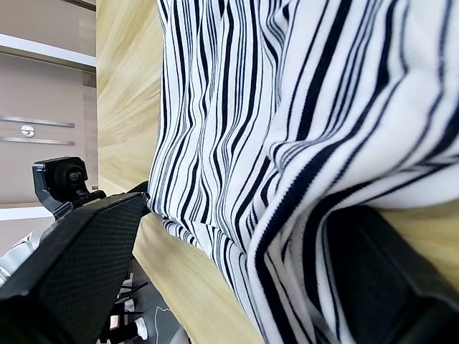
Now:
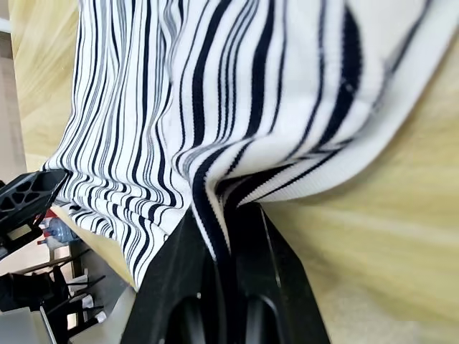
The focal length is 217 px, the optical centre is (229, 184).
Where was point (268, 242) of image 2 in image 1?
on the gripper
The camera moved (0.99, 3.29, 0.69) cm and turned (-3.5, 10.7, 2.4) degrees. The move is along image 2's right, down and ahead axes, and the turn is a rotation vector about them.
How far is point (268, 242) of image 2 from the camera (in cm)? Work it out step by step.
Match in image 1: it moves with the camera, so can't triangulate
Depth by eye: about 6.5 cm
